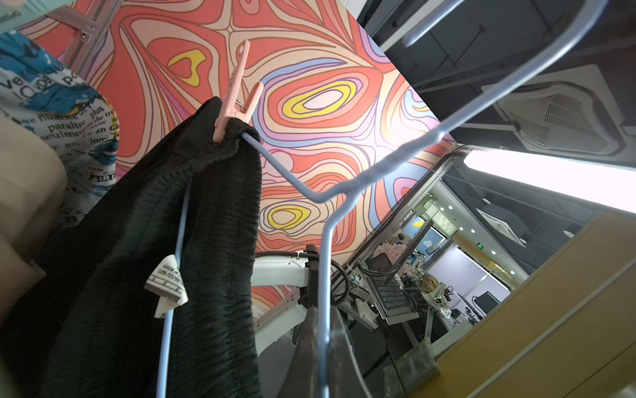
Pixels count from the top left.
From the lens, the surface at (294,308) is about 518 millimetres away.
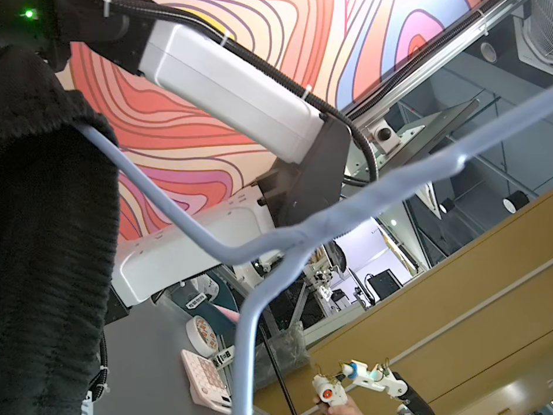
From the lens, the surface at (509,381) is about 2099 millimetres away.
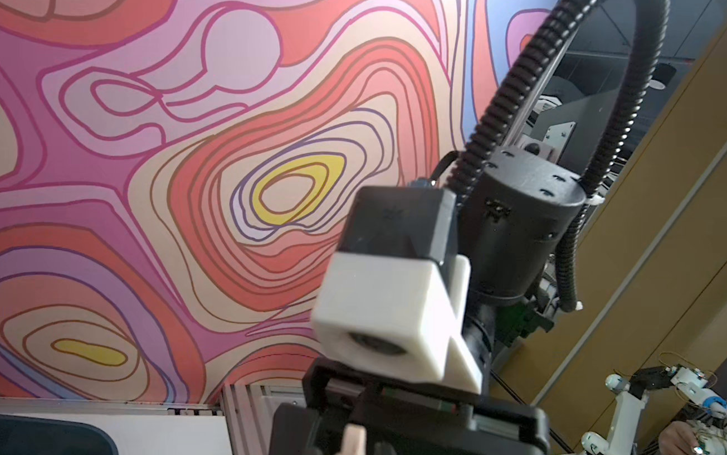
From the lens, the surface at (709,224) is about 1898 millimetres away.
